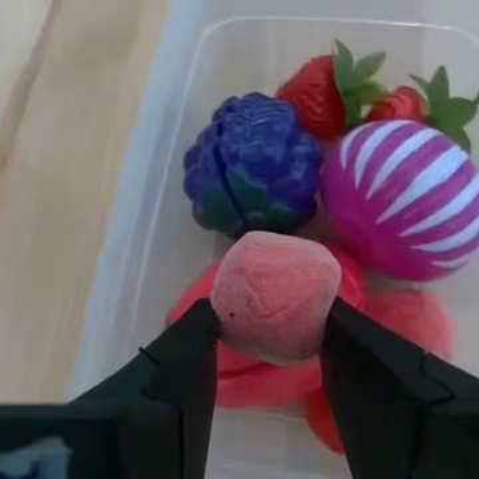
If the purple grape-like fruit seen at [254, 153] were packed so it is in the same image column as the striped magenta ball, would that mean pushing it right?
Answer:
yes
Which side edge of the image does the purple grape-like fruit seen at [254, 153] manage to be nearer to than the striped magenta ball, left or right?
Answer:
left
